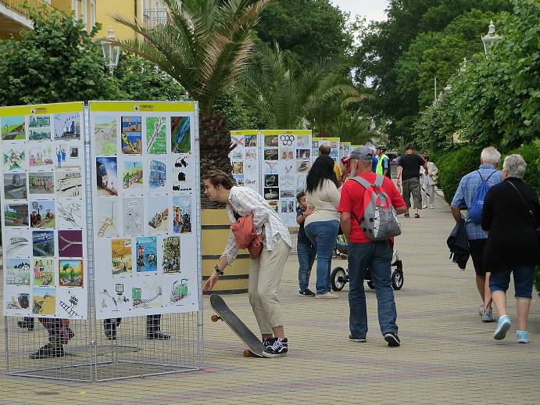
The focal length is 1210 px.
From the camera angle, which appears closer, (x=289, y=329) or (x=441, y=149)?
(x=289, y=329)

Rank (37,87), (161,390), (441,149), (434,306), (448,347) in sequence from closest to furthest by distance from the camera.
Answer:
(161,390) → (448,347) → (434,306) → (37,87) → (441,149)

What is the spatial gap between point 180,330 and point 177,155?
249 centimetres

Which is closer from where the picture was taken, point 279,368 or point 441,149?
point 279,368

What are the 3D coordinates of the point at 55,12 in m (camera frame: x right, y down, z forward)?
(-4.88, -4.30, 27.40)

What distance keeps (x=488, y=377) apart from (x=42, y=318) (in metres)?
3.56

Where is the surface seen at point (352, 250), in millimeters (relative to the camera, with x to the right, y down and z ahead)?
(749, 439, 11015)

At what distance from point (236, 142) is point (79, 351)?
1327 centimetres

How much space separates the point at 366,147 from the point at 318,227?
3924 millimetres

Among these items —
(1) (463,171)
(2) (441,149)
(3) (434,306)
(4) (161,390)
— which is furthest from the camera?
(2) (441,149)

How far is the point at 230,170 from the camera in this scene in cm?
1925

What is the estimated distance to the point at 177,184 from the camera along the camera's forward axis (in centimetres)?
944

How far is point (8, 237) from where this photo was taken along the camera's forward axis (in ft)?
31.1

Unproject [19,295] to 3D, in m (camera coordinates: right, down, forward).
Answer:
(-1.97, 0.73, 9.52)

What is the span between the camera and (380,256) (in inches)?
430

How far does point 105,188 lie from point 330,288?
6772 millimetres

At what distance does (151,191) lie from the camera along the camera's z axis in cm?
930

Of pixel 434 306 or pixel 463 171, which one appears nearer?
pixel 434 306

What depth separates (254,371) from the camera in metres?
9.56

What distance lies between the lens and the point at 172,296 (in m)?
9.56

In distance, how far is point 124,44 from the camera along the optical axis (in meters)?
21.0

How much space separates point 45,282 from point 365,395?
267cm

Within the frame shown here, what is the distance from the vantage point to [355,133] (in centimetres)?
6352
